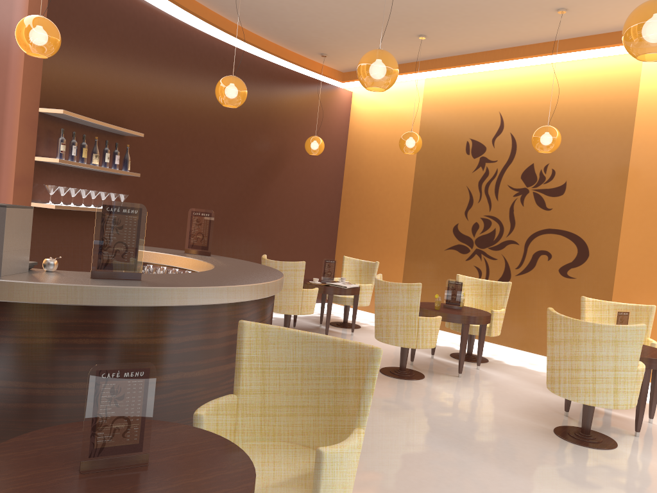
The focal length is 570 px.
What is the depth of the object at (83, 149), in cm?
567.1
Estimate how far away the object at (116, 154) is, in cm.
615.5
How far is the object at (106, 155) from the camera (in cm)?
600.4
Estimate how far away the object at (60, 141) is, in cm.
535.2
